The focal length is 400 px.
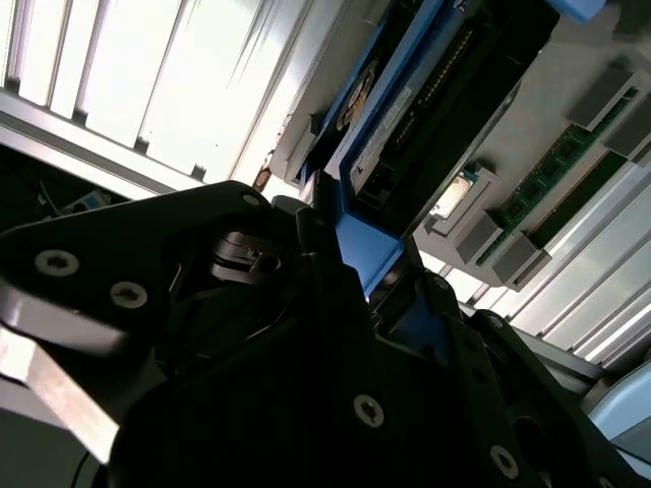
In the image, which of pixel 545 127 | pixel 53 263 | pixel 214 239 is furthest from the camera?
pixel 545 127

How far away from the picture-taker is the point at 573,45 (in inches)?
9.10

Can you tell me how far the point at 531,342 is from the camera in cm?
36.3

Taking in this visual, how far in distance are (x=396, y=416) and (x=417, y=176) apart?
76 millimetres

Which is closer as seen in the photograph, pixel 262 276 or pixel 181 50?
pixel 262 276

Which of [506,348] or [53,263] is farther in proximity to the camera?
[506,348]

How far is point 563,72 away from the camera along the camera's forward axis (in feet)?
0.783

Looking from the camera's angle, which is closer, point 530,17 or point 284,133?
point 530,17

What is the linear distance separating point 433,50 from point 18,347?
120 millimetres

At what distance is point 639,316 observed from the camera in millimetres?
350

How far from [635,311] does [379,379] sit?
0.380 m

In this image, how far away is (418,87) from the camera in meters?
0.118

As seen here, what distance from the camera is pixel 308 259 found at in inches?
3.75

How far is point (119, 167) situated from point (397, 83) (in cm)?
21.6

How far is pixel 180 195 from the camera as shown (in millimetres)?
98

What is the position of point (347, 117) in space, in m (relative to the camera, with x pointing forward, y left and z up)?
(0.187, -0.011, 0.058)

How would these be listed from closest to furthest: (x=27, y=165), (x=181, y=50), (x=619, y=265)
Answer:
(x=181, y=50), (x=619, y=265), (x=27, y=165)

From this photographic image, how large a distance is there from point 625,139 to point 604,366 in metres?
0.239

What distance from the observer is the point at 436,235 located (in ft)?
0.925

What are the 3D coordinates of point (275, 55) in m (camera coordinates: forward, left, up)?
(0.238, 0.029, 0.111)

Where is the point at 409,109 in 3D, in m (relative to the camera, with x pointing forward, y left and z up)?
(0.119, -0.025, 0.039)

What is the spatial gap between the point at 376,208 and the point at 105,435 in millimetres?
93

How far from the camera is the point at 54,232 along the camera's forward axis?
7.1cm
